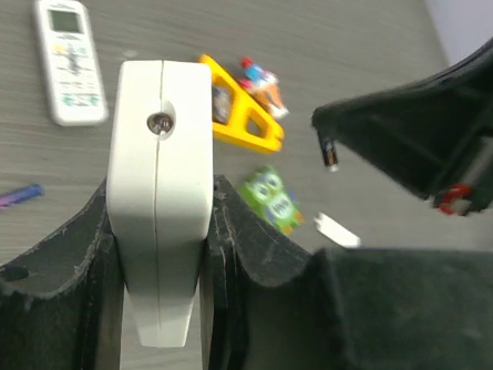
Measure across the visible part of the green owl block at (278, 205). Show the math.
Actual size ≈ 7.1 cm
Opposite edges: (252, 175), (295, 226)
Apparent size = sqrt((295 - 252)^2 + (226 - 175)^2) = 67 px
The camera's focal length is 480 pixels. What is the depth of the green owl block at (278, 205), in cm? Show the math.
Depth = focal length * actual size / apparent size = 480 * 7.1 / 67 = 50.9 cm
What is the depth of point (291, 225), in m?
0.509
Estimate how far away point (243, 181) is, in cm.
52.3
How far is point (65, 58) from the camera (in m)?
0.445
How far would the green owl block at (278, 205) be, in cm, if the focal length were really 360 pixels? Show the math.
Depth = focal length * actual size / apparent size = 360 * 7.1 / 67 = 38.1 cm
